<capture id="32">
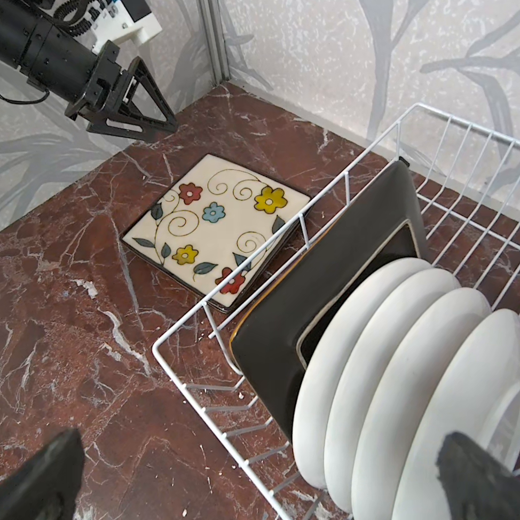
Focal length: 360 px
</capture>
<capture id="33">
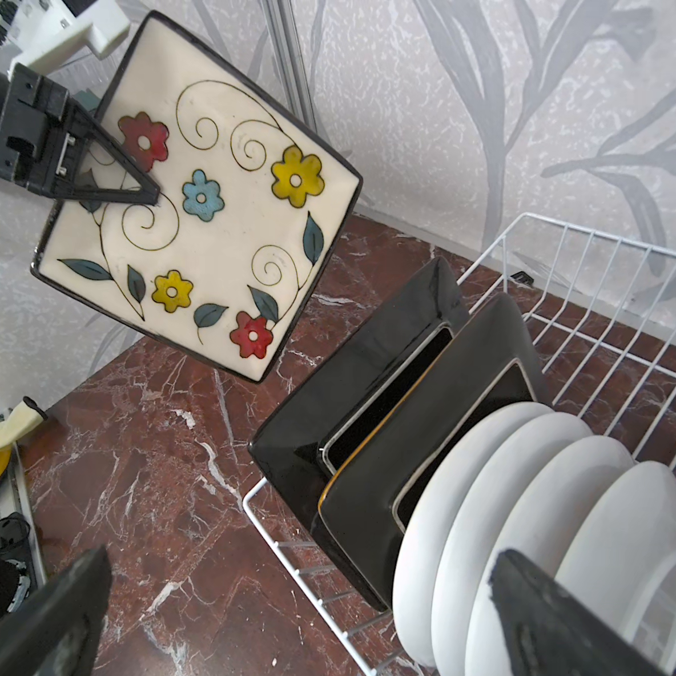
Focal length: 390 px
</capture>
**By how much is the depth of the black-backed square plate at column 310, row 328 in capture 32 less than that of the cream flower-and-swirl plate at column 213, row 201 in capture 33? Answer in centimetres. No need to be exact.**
9 cm

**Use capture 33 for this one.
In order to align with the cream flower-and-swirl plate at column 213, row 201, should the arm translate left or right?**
left

